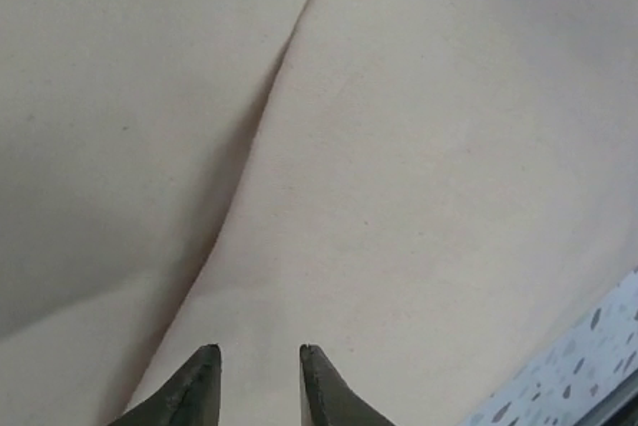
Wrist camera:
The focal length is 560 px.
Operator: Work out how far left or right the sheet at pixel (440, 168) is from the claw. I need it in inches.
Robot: right 2.8 in
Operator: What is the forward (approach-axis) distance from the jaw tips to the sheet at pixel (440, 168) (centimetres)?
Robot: approx. 10.2 cm
